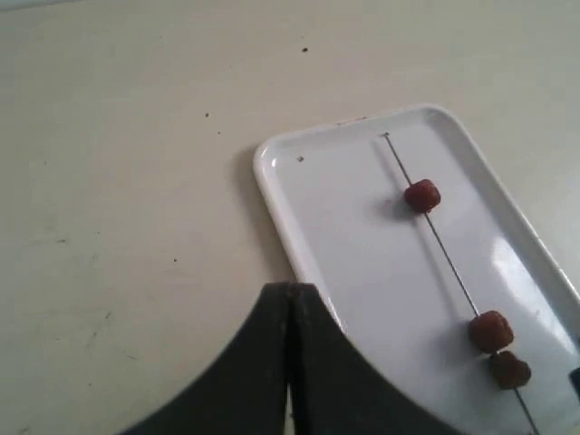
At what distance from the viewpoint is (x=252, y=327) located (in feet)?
0.299

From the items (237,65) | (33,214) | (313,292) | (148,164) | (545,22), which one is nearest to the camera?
(313,292)

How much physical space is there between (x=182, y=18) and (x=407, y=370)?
351 millimetres

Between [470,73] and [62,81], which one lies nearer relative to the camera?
[62,81]

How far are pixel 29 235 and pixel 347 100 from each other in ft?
0.886

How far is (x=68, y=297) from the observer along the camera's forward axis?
27.8 centimetres

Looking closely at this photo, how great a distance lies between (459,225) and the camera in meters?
0.352

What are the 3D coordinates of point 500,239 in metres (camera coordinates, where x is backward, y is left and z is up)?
(-0.352, -0.166, -0.033)

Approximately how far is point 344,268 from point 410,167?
113 millimetres

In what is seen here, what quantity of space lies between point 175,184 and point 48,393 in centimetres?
15.1

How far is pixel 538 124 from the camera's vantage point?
42.5 centimetres

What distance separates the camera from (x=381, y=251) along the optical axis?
0.328 meters

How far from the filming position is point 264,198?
33.4 cm

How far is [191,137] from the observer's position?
0.352 meters

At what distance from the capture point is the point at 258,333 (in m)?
0.089

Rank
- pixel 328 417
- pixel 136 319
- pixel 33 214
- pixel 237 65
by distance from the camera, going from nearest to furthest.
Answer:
pixel 328 417 < pixel 136 319 < pixel 33 214 < pixel 237 65

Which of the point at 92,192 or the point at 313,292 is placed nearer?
the point at 313,292

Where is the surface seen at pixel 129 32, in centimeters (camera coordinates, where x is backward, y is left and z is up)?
(-39.6, 14.0, 14.5)

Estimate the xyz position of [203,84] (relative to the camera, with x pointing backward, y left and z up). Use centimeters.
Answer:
(-38.1, 7.3, 9.6)

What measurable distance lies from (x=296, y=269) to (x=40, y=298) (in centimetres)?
16.0

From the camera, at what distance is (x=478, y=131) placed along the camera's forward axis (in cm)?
40.8

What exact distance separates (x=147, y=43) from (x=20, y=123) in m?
0.124

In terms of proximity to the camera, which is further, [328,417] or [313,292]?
[313,292]
